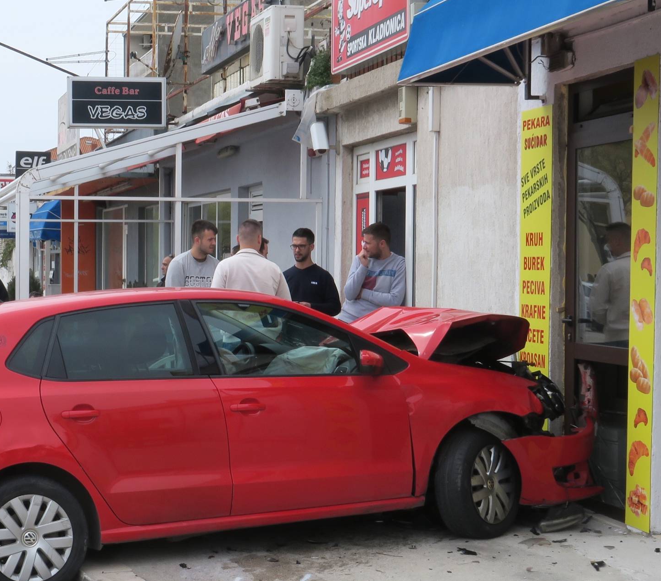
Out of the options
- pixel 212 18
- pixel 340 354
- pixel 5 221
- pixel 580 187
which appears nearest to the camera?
pixel 340 354

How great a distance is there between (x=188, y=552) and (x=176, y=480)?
0.73 metres

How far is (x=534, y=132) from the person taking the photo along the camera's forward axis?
8.27 m

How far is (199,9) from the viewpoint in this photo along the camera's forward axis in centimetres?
2387

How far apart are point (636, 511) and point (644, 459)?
373 mm

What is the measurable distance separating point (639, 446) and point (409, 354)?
1.56 meters

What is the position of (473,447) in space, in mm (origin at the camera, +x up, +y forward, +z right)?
(-944, 6755, 858)

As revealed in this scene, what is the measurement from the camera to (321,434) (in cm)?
641

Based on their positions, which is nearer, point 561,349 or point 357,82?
point 561,349

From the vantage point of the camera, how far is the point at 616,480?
754cm

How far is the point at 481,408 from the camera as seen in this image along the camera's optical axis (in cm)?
681

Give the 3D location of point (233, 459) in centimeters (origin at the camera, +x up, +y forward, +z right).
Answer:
(-93, 618, -53)

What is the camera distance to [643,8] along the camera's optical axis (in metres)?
6.77

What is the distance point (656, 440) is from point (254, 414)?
2478mm

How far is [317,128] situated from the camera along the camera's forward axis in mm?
12948

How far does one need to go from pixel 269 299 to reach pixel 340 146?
6481 millimetres

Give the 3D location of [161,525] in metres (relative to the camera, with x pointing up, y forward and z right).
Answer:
(-1.27, 6.07, -0.91)

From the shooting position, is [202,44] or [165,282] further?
[202,44]

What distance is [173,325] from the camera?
6.30m

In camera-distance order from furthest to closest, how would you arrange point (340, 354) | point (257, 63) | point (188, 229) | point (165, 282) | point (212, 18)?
point (212, 18) > point (188, 229) > point (257, 63) > point (165, 282) > point (340, 354)

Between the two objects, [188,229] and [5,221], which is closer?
[188,229]

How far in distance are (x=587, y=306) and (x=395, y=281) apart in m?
2.75

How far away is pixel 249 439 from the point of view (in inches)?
245
